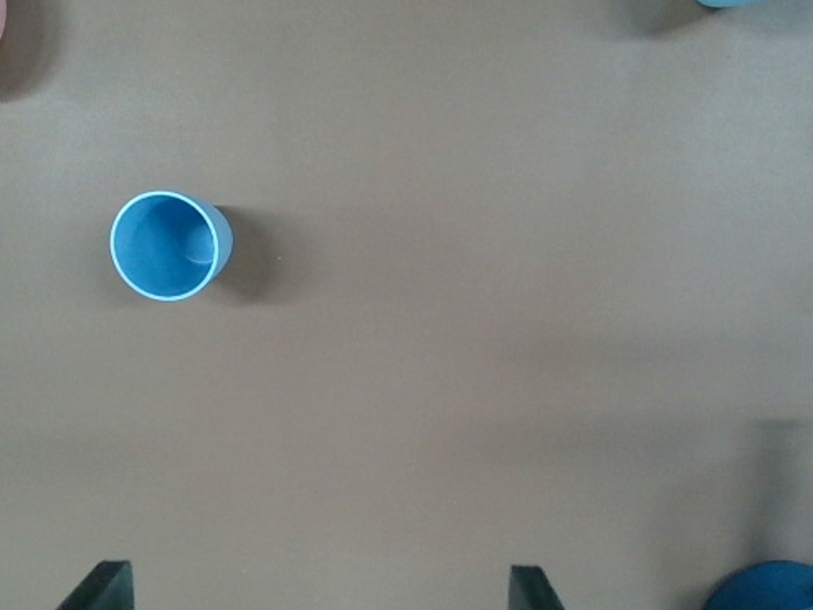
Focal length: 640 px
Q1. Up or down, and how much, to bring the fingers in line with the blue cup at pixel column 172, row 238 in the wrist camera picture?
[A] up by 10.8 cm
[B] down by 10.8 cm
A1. [A]

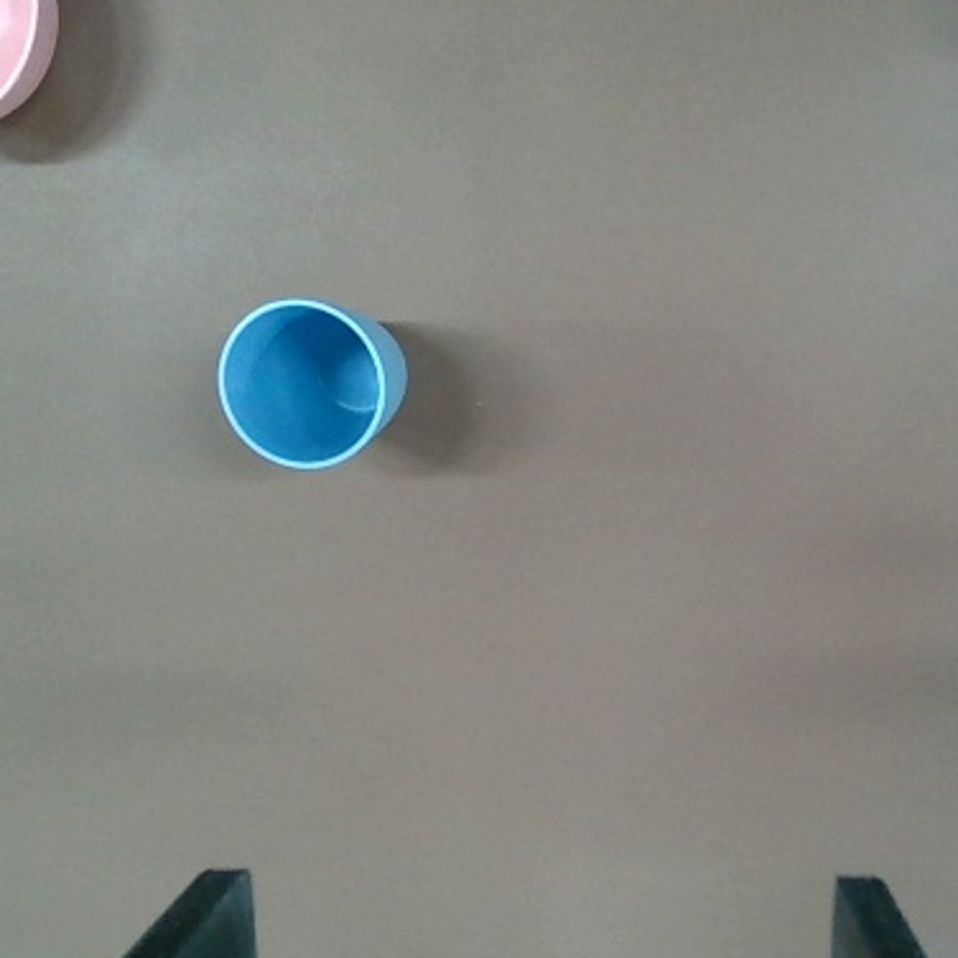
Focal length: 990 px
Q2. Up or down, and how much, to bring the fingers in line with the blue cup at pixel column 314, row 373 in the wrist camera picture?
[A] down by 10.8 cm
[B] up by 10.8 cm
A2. [B]

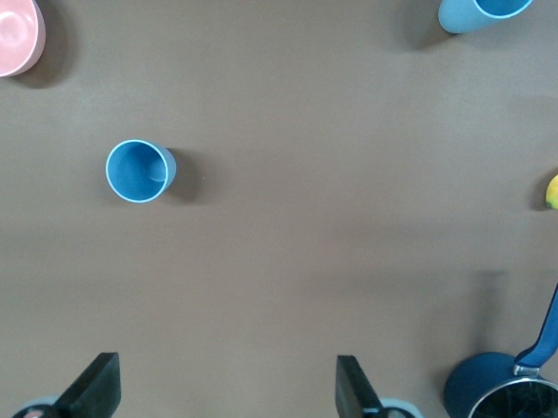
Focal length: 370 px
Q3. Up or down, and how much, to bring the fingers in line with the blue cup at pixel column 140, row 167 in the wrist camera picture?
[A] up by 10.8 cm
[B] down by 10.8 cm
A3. [A]

